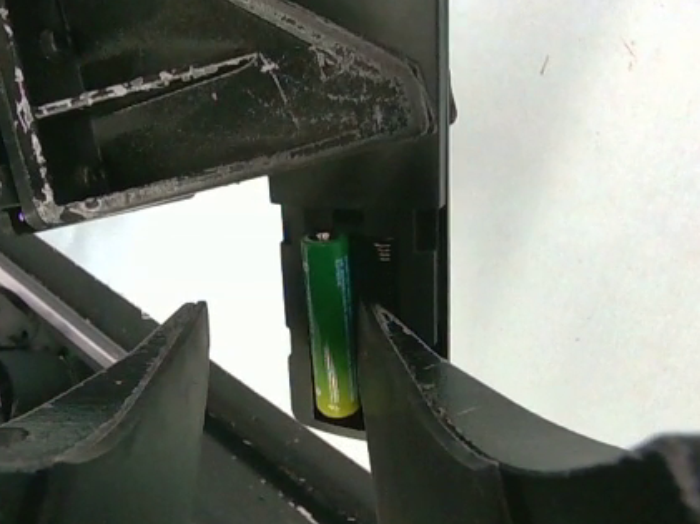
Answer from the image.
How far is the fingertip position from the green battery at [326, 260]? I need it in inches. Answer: approx. 0.8 in
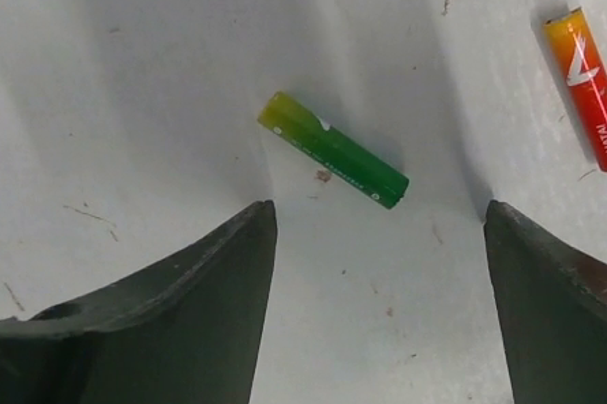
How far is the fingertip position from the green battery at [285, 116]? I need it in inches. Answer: approx. 1.5 in
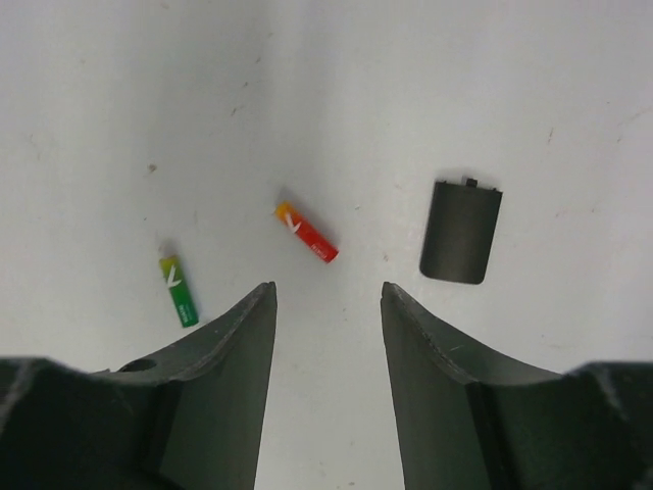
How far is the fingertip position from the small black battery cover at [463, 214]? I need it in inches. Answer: approx. 4.5 in
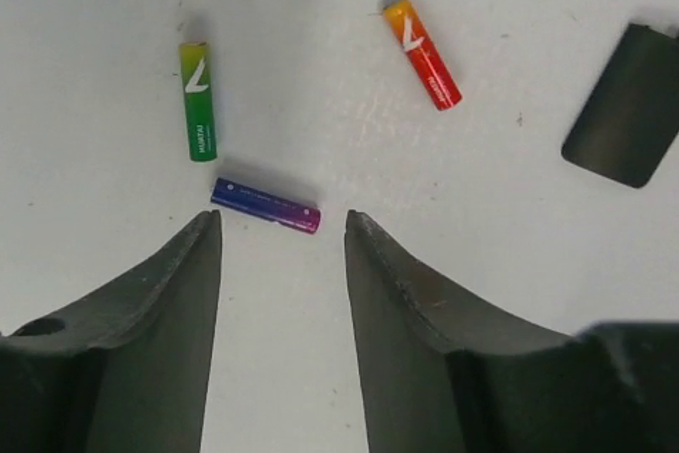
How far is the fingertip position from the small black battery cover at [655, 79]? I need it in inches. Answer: approx. 6.2 in
